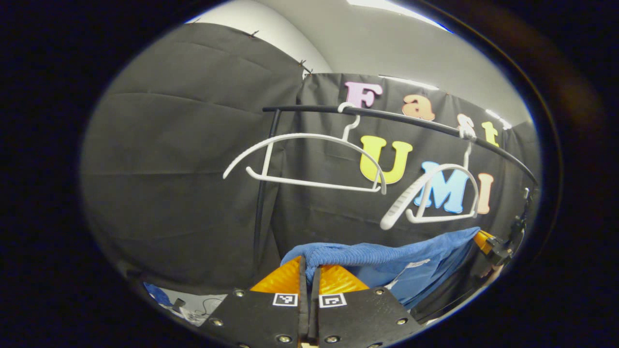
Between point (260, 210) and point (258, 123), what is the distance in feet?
2.422

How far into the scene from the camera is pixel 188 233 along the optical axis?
0.611 meters

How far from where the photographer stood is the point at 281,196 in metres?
1.141

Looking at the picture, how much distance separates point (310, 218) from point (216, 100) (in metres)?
1.050

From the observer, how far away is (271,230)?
115.1cm

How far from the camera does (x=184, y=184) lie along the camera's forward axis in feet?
1.952

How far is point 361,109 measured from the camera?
12.31 inches

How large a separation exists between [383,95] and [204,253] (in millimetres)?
1826

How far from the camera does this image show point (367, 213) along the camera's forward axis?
87.4 centimetres

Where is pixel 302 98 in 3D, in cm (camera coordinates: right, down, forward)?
(-5.2, -78.2, 121.2)

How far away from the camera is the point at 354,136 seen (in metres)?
1.038

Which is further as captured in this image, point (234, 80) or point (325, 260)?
point (234, 80)

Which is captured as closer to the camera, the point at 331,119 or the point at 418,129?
the point at 418,129

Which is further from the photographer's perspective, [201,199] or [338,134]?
[338,134]

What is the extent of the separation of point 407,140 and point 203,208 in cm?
136.5

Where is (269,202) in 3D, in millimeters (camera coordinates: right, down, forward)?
(-295, 221, 1119)

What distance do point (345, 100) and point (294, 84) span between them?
512 mm

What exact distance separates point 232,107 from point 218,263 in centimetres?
118.0

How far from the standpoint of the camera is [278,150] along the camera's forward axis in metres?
1.131

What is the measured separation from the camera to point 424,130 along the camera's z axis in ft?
2.712

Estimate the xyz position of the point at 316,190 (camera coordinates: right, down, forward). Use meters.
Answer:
(0.051, 0.105, 1.028)

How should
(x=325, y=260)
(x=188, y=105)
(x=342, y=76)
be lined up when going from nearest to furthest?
1. (x=325, y=260)
2. (x=188, y=105)
3. (x=342, y=76)

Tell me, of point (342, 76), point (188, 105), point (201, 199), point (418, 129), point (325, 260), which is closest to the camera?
point (325, 260)
